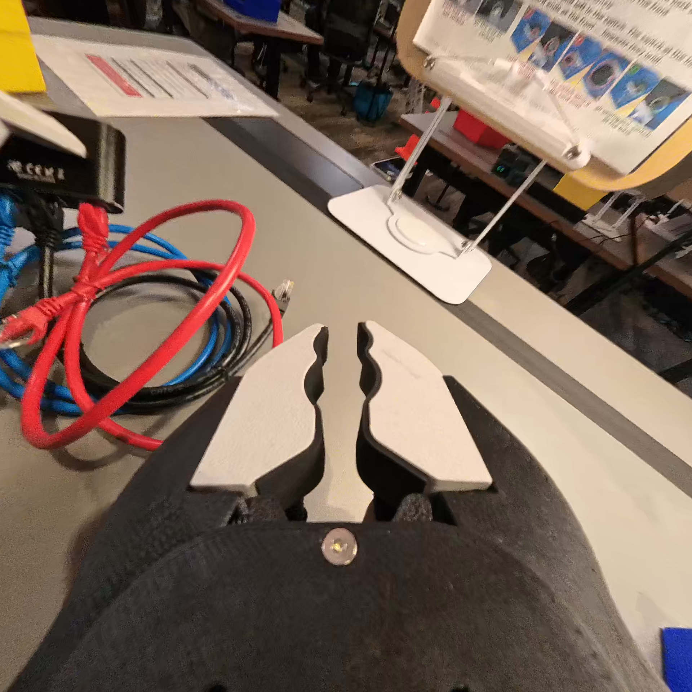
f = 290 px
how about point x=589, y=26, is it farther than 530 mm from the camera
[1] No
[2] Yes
[1] No
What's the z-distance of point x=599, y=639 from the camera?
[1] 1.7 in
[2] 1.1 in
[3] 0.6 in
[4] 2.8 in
[1] 1.7 in
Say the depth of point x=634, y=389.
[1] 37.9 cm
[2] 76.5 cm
[1] 37.9 cm
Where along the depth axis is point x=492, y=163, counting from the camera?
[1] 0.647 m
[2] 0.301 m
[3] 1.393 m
[3] 1.393 m
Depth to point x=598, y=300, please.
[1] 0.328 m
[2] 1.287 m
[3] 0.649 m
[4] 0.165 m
[2] 1.287 m
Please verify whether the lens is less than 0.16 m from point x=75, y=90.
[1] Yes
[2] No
[2] No
